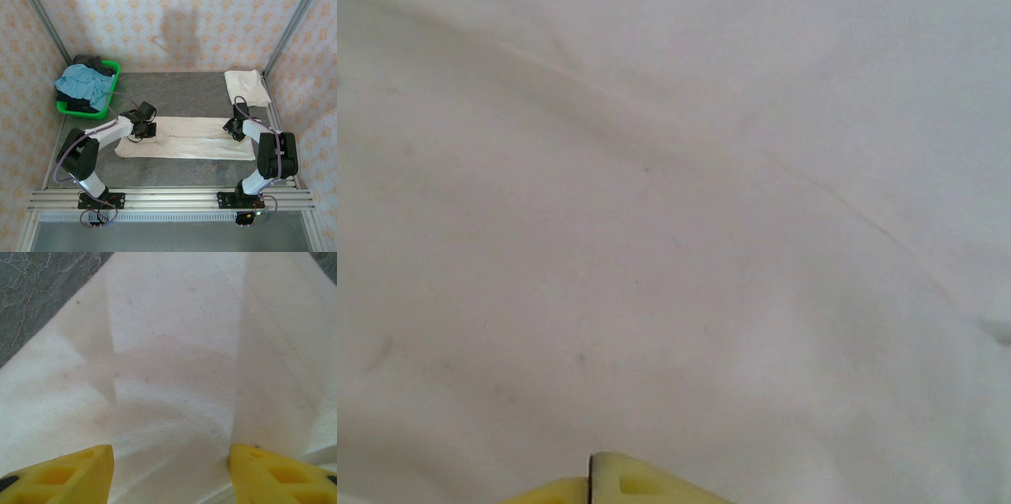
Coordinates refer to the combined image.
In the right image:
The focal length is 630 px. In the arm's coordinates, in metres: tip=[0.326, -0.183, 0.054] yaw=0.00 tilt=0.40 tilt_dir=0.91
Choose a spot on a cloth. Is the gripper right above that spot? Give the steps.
Cloth: pixel (558, 194)
Spot straight below the gripper: (542, 393)
Offset right in the image ≈ 0.004 m
Offset up in the image ≈ 0.043 m
Image right, in the arm's axes = (cos(yaw), sin(yaw)) = (cos(0.00), sin(0.00)) = (1.000, 0.000)
Image up, in the arm's axes = (-sin(yaw), cos(yaw)) = (0.000, 1.000)
Move = offset right × image right + offset up × image up = 0.004 × (1.000, 0.000) + 0.043 × (0.000, 1.000) = (0.004, 0.043) m
Target = tip + move = (0.326, -0.183) + (0.004, 0.043) = (0.330, -0.140) m
Distance to move = √(0.004² + 0.043²) = 0.043 m
Lined up (within 0.02 m)? 0.043 ≥ 0.02, so no
